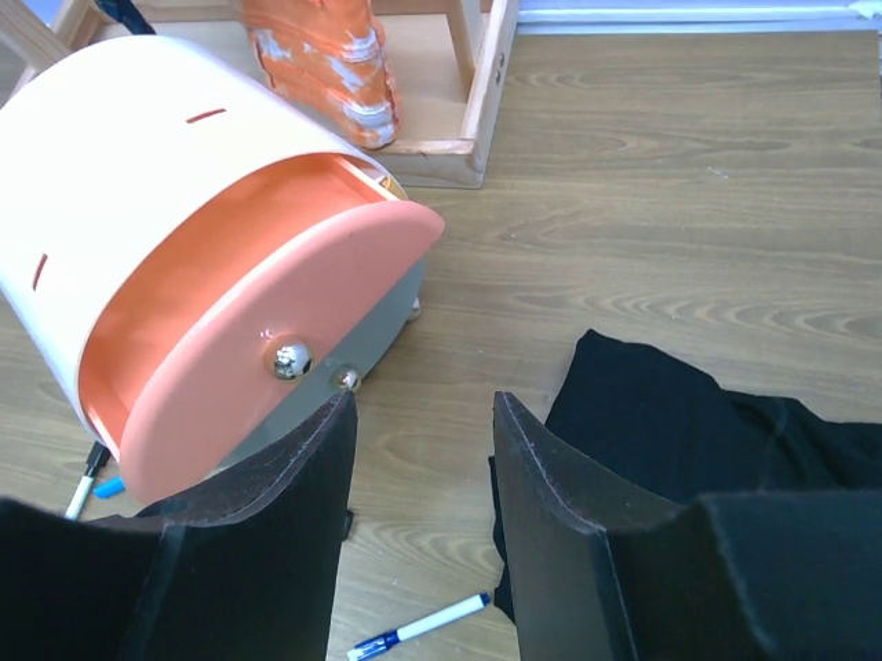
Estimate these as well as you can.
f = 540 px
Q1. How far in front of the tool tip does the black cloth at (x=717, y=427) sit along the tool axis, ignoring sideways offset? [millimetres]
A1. That'd be 110 mm.

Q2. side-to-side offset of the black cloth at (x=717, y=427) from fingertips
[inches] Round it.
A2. 8 in to the right, more or less.

